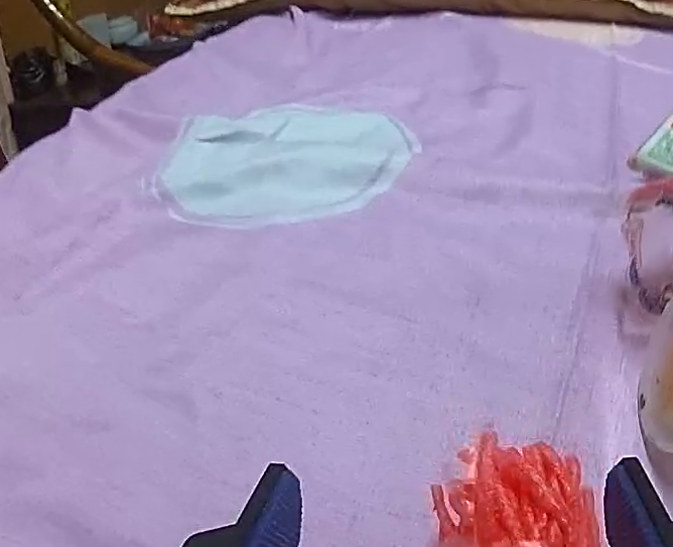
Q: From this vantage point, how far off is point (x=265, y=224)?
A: 11.7 inches
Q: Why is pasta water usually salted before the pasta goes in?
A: Salting the water seasons the pasta as it cooks.
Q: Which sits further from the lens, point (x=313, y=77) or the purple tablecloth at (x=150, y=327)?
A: point (x=313, y=77)
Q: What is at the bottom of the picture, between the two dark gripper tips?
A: It is a bunch of red, yarn-like strands.
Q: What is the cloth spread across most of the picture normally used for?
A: It is normally used to cover and protect a surface such as a table.
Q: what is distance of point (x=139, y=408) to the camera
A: 8.2 inches
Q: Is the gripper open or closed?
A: It is open.
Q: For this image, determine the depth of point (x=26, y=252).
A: 11.6 inches
